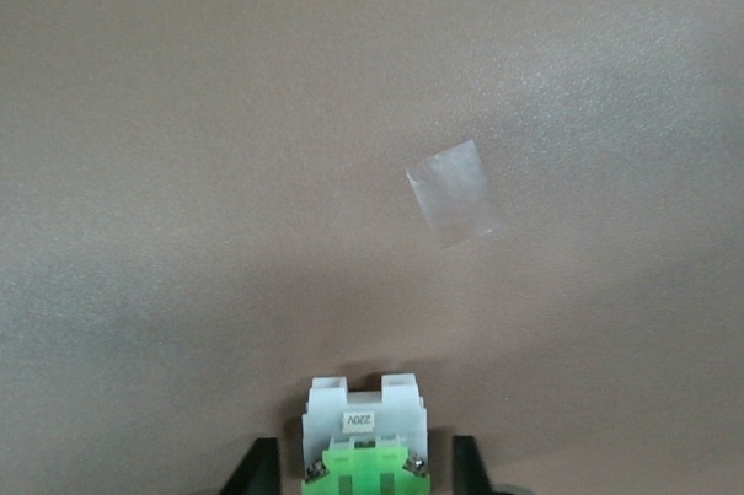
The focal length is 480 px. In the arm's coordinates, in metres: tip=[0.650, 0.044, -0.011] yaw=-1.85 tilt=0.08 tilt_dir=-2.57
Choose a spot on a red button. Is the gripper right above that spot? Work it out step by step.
Red button: pixel (365, 478)
Spot straight below the gripper: (367, 460)
Error right in the image ≈ -0.001 m
Error up in the image ≈ 0.009 m, after correcting for the viewing angle (in raw pixels, the point is below the landing spot)
Image right, in the arm's axes = (cos(yaw), sin(yaw)) = (cos(-1.85), sin(-1.85)) = (-0.276, -0.961)
Image up, in the arm's axes = (-sin(yaw), cos(yaw)) = (0.961, -0.276)
Move = error right * image right + error up * image up = -0.001 * (-0.276, -0.961) + 0.009 * (0.961, -0.276) = (0.009, -0.002) m
Goal = tip + move = (0.650, 0.044) + (0.009, -0.002) = (0.659, 0.042) m
Distance to move = sqrt(0.009^2 + (-0.002)^2) = 0.009 m
Lined up (within 0.02 m)? 0.009 < 0.02, so yes
